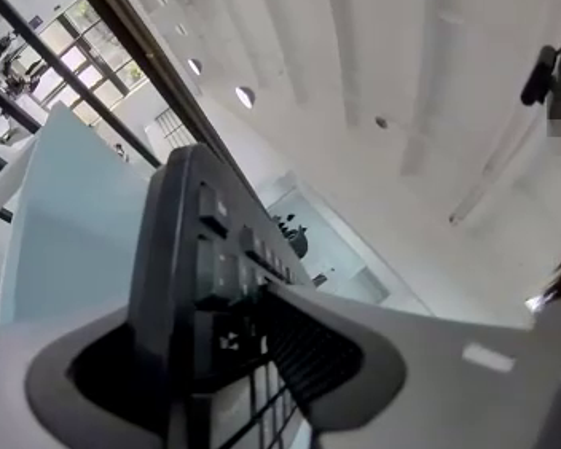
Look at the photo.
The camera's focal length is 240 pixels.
* **extra camera distance the spot at (98, 212) compared to the spot at (43, 195):** 11 cm
* **extra camera distance the spot at (260, 10) compared to the spot at (85, 239):** 292 cm
* **extra camera distance the spot at (56, 134) compared to the spot at (50, 177):** 5 cm
* **distance from the spot at (85, 239) to the spot at (50, 177):** 10 cm
* **the spot at (115, 258) z-depth:** 29 cm
